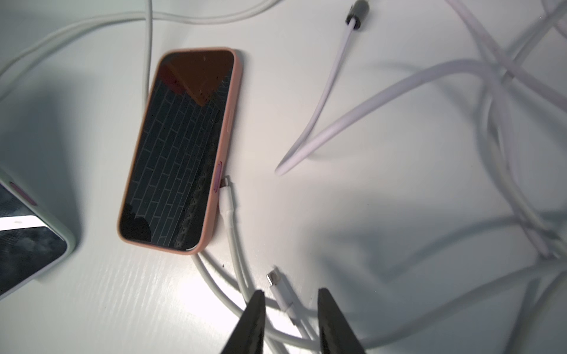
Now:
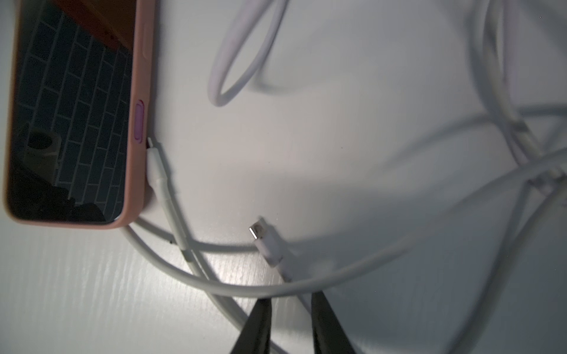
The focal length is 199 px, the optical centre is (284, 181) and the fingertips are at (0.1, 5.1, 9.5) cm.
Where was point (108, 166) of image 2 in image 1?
[193, 202]
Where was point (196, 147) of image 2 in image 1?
[258, 190]
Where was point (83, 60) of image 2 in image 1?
[180, 121]
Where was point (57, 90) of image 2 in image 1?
[164, 140]
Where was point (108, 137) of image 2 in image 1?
[184, 171]
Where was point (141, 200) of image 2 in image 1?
[211, 232]
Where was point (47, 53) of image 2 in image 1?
[164, 118]
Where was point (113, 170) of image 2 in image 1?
[195, 206]
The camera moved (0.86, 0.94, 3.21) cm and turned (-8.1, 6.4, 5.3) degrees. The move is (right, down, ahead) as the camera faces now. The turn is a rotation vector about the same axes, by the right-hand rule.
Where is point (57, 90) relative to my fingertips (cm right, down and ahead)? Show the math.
Same point in image 1: (164, 140)
Lens distortion: small
Corrected for the turn = (164, 140) rotated by (8.1, -6.4, -5.3) degrees = (121, 119)
Parallax in x = 121 - 57 = 64 px
Pixels from centre = 121 - 284 = -163 px
Depth = (focal length · move right - pixels from centre · move ahead) / parallax = (199 · 0.86 - (-163) · 3.21) / 64 = (171.14 - (-523.23)) / 64 = 694.37 / 64 = 10.8 cm
Right of the camera ≈ -12.3 cm
Down from the camera ≈ -4.6 cm
From the fingertips = (right, down, depth) - fingertips = (-12.3, -4.6, 10.8) - (0.1, 5.1, 9.5) = (-12.4, -9.7, 1.3) cm
Would the fingertips close on that exact spot? no
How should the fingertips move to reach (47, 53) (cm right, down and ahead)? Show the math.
Same point in image 1: (164, 118)
Lens distortion: small
Corrected for the turn = (164, 118) rotated by (8.1, -6.4, -5.3) degrees = (115, 93)
Parallax in x = 115 - 47 = 68 px
Pixels from centre = 115 - 284 = -169 px
Depth = (focal length · move right - pixels from centre · move ahead) / parallax = (199 · 0.86 - (-169) · 3.21) / 68 = (171.14 - (-542.49)) / 68 = 713.63 / 68 = 10.5 cm
Right of the camera ≈ -12.5 cm
Down from the camera ≈ -6.3 cm
From the fingertips = (right, down, depth) - fingertips = (-12.5, -6.3, 10.5) - (0.1, 5.1, 9.5) = (-12.6, -11.4, 1.0) cm
Would the fingertips close on that exact spot? no
